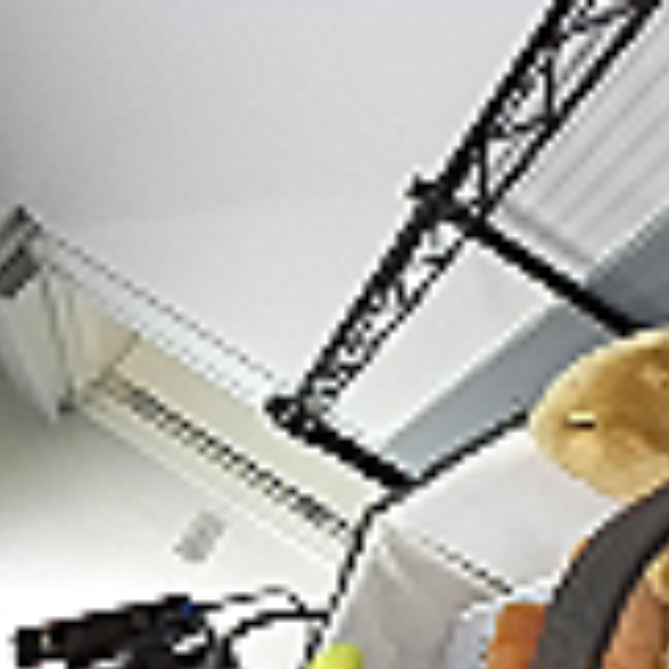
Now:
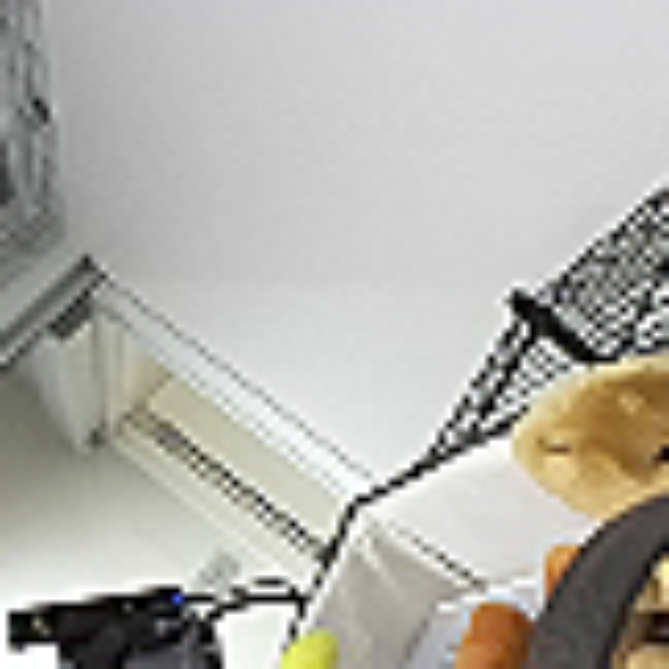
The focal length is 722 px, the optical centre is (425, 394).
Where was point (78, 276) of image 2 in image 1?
[13, 229]
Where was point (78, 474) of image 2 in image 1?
[54, 445]
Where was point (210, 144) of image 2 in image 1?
[108, 62]
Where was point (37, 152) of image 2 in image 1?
out of view
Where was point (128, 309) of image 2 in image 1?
[72, 264]
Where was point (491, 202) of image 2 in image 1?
[382, 84]
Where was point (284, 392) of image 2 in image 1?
[232, 331]
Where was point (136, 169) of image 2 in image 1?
[45, 102]
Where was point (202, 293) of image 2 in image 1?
[135, 232]
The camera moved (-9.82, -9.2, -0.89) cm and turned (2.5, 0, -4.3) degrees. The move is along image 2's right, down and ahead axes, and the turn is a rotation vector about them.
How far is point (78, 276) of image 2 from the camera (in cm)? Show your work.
Match in image 1: (13, 229)
Lens distortion: small
With the camera's turn undone = (13, 229) rotated by (-2.5, 0, 4.3) degrees = (29, 232)
Disparity in x = 29 - 78 = -49 px
Pixels from centre = 29 - 425 = -396 px
Depth = (focal length * move right - pixels from centre * move ahead) / disparity = (722 * (-9.82) - (-396) * (-0.89)) / (-49) = (-7090.04 - 352.44) / (-49) = -7442.48 / (-49) = 151.9 cm
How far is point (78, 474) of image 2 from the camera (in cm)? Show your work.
Match in image 1: (54, 445)
Lens distortion: small
With the camera's turn undone = (54, 445) rotated by (-2.5, 0, 4.3) degrees = (49, 449)
Disparity in x = 49 - 78 = -29 px
Pixels from centre = 49 - 425 = -376 px
Depth = (focal length * move right - pixels from centre * move ahead) / disparity = (722 * (-9.82) - (-376) * (-0.89)) / (-29) = (-7090.04 - 334.64) / (-29) = -7424.68 / (-29) = 256.0 cm
